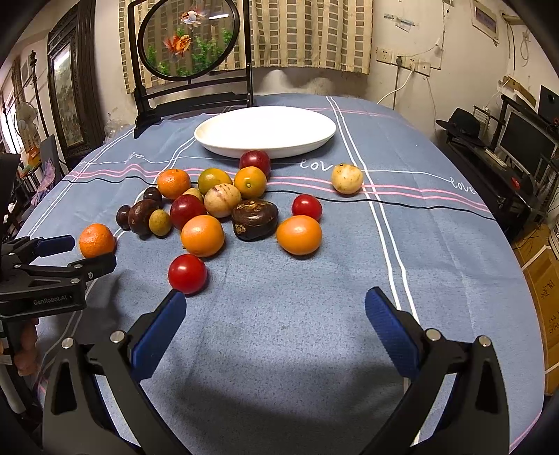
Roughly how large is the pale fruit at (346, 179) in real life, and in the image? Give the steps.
True size ≈ 3.9 cm
Edge pixels: (330, 177), (363, 182)
Apparent size = sqrt((363 - 330)^2 + (182 - 177)^2) = 33 px
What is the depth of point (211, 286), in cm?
16.7
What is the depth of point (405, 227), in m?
0.203
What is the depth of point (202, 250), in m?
0.175
